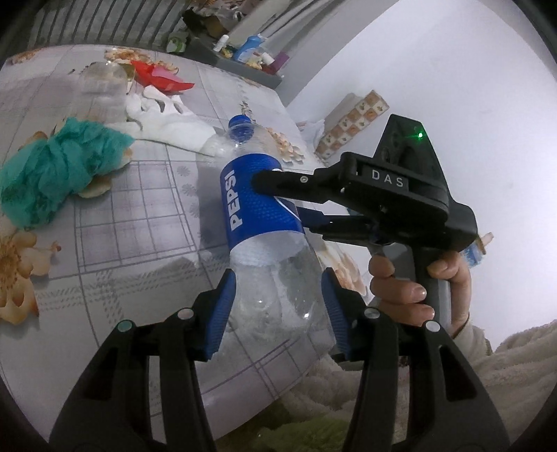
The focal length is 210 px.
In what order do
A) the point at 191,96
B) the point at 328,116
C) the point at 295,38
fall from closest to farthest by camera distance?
the point at 191,96
the point at 295,38
the point at 328,116

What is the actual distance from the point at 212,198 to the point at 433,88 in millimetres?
1908

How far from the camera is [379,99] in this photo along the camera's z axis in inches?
49.59

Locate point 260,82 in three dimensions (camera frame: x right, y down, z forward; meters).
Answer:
(-0.115, -0.856, 1.106)

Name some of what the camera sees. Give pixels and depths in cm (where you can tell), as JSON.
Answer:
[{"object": "red wrapper", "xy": [159, 80], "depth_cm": 21.8}, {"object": "crumpled teal bag", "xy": [52, 174]}, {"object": "clear bottle", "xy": [101, 80]}, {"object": "empty Pepsi bottle", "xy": [258, 202], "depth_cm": 14.2}, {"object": "flowered tablecloth", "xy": [139, 226], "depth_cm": 14.3}]

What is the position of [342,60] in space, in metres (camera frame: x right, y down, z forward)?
(0.429, -1.093, 1.098)

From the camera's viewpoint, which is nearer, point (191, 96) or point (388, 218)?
point (388, 218)

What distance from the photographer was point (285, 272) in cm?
13.5

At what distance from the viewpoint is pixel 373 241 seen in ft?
0.608

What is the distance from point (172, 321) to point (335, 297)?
0.072m

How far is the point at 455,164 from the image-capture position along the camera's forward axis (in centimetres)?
117.7

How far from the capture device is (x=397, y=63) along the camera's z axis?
122.2 centimetres

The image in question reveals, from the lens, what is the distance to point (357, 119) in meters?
1.425

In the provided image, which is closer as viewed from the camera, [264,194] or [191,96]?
[264,194]

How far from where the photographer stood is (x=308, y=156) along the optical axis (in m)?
0.432

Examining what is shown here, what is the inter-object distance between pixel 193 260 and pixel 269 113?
0.396 m

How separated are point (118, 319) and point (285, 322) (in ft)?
0.368

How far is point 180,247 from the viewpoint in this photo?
0.158 meters
